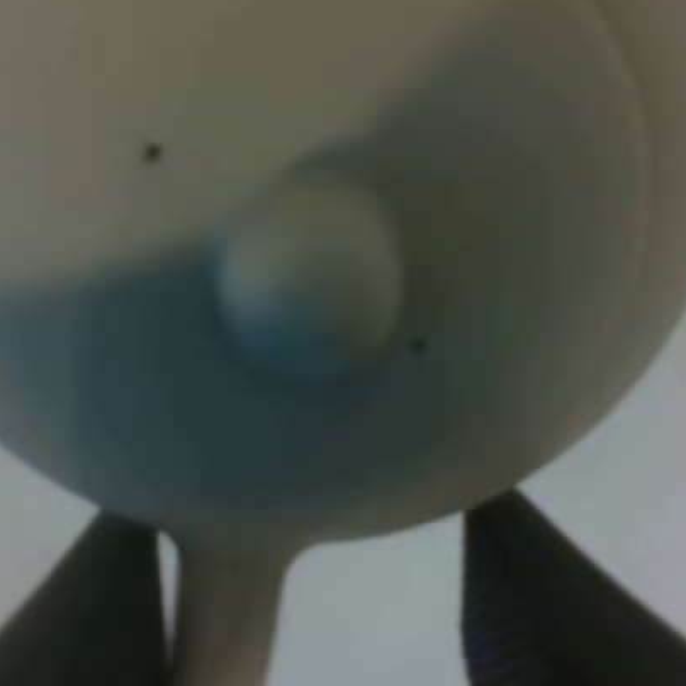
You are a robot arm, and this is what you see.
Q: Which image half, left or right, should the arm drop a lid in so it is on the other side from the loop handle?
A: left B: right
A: B
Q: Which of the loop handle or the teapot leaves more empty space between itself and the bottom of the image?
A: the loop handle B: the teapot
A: B
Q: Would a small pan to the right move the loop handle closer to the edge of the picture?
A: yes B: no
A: A
